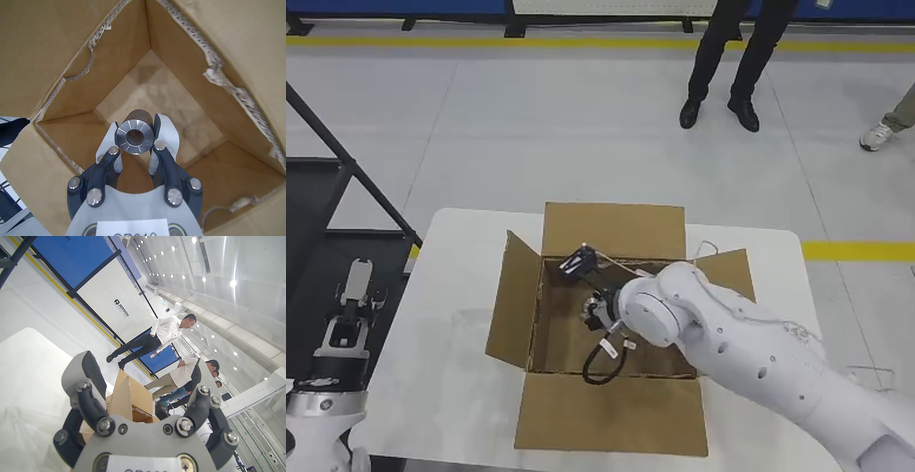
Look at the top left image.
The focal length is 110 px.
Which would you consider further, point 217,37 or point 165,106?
point 165,106

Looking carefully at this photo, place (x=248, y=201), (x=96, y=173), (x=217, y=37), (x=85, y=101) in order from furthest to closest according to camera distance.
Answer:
(x=85, y=101) → (x=248, y=201) → (x=217, y=37) → (x=96, y=173)

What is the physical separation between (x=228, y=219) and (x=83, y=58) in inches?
11.76

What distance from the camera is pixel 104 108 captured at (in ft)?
0.966

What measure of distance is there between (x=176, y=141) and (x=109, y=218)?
72 millimetres

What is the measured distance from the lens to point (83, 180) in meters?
0.071

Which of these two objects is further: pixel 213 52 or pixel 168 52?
pixel 168 52

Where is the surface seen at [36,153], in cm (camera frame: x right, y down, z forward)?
(-15.4, 5.4, 15.3)

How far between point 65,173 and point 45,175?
0.035 metres

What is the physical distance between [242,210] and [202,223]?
65 millimetres

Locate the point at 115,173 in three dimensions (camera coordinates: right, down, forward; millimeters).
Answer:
(-20, 46, 87)

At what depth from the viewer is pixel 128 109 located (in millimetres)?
285

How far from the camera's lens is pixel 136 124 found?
104 mm

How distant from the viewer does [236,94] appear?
0.112 meters

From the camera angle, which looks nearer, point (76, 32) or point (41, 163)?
point (76, 32)

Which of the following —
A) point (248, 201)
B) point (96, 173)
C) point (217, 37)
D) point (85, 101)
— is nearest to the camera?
point (96, 173)

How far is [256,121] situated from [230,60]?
76mm

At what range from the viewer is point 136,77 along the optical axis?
0.267 meters

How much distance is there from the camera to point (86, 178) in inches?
2.96

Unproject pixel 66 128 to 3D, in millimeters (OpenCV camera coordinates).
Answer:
(-135, 21, 198)

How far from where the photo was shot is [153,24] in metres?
0.151

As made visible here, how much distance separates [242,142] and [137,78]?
0.823 ft

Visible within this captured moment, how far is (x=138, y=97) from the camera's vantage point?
275 mm
